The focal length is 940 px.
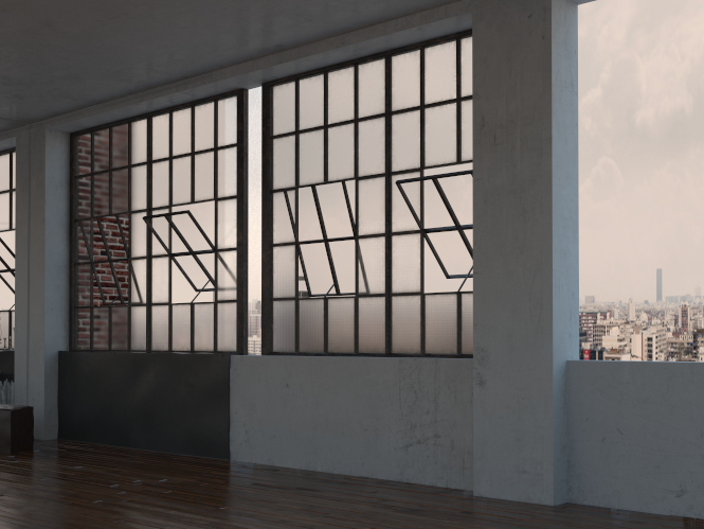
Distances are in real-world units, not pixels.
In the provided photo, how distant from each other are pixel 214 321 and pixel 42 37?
108 inches

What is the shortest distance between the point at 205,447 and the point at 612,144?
2952 centimetres

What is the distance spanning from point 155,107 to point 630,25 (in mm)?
29412

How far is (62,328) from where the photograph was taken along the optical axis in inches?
373

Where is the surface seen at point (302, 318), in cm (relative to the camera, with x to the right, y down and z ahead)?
(-40, 44, 756)

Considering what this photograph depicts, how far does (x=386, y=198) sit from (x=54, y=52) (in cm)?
285

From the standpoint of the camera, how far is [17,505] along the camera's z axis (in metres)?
5.54

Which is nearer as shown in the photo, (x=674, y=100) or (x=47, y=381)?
(x=47, y=381)

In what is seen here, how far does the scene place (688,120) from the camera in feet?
106

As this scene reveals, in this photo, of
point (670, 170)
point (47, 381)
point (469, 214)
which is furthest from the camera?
point (670, 170)

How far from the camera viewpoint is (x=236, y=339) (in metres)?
7.98

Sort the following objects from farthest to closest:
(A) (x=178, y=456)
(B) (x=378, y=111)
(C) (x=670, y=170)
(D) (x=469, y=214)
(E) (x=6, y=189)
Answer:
(C) (x=670, y=170) > (E) (x=6, y=189) > (A) (x=178, y=456) > (B) (x=378, y=111) > (D) (x=469, y=214)

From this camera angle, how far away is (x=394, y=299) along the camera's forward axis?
700 cm

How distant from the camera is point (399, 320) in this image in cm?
696

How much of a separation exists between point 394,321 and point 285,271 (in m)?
1.18

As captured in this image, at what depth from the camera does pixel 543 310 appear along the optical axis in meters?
5.89

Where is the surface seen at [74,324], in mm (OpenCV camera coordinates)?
(-2866, 620, 9511)

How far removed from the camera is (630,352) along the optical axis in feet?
111

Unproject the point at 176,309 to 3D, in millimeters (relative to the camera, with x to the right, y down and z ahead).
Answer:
(-1616, 407, 8534)

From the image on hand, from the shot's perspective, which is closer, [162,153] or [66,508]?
[66,508]

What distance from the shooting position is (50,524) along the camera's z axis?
4.97 metres

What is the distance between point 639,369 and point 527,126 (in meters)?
1.64

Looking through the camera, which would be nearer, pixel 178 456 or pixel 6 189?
pixel 178 456
